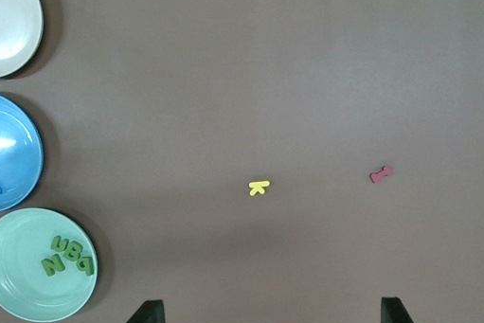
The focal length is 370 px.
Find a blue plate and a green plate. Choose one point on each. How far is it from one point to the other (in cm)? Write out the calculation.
Blue plate: at (17, 144), depth ≈ 60.3 cm
Green plate: at (44, 256), depth ≈ 62.4 cm
Difference in the image plane ≈ 19.3 cm
Depth difference = 62.4 - 60.3 = 2.1 cm
Straight-line distance = sqrt(difference in the image plane^2 + depth difference^2) = sqrt(19.3^2 + 2.1^2) = 19.4 cm
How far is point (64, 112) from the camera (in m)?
0.600
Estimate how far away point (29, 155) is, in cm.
60.2
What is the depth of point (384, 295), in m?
0.621
